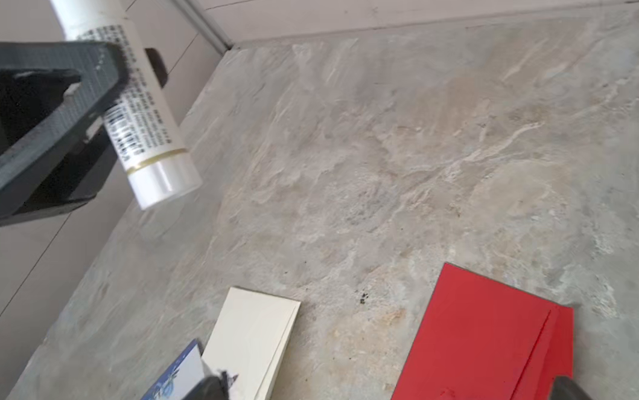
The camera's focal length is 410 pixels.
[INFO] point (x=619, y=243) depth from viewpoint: 323 millimeters
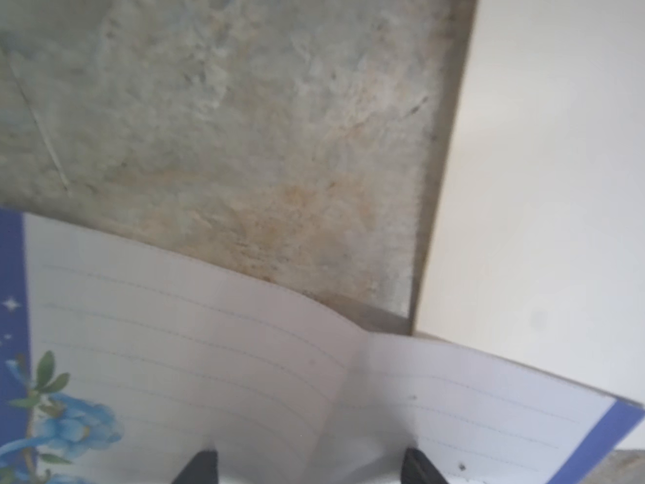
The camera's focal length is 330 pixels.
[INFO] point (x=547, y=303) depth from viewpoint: 80 millimeters
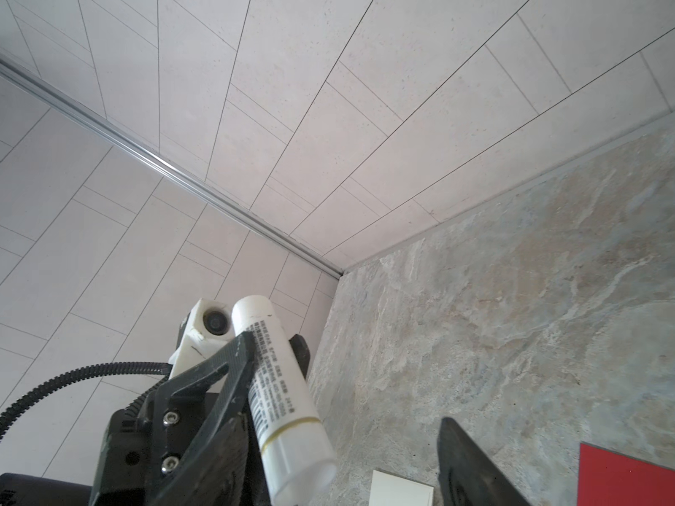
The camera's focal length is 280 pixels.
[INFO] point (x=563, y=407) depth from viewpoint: 273 millimeters
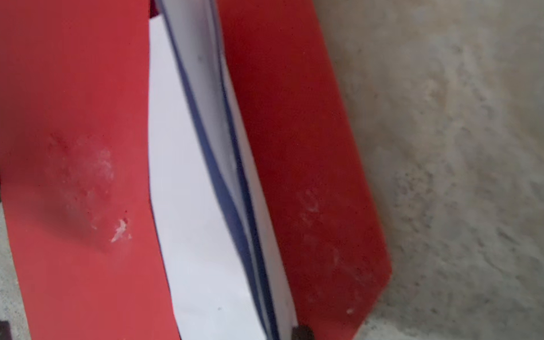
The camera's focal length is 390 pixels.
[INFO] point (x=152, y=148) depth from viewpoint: 120 millimeters
